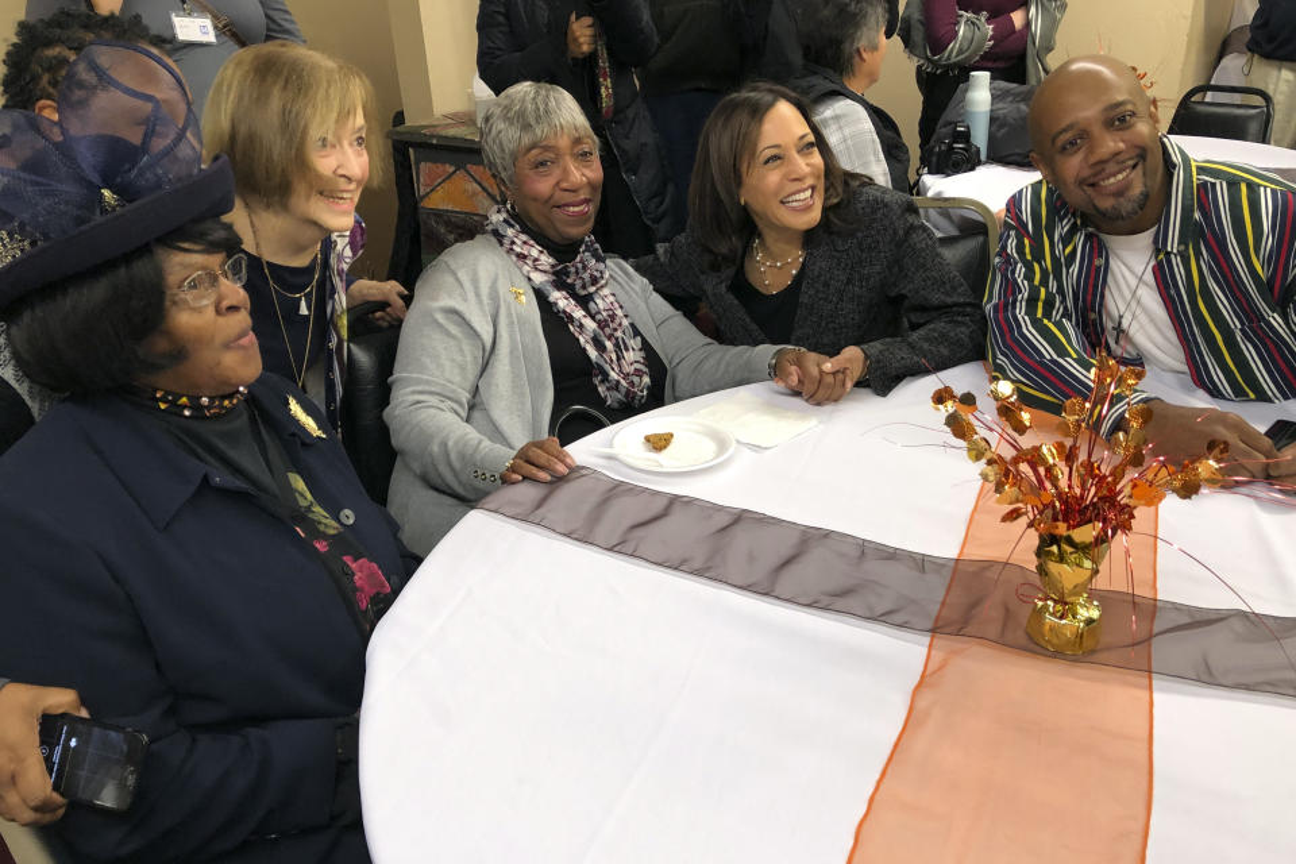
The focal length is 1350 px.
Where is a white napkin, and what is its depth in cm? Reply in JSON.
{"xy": [756, 420], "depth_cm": 227.4}
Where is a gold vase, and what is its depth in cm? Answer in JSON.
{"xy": [1068, 591], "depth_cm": 165.8}
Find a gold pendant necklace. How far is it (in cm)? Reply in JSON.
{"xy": [290, 296], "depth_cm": 258.4}
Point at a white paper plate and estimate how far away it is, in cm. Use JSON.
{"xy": [681, 450], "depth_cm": 216.4}
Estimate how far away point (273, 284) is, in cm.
254.6
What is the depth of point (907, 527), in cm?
193.4
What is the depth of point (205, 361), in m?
1.84
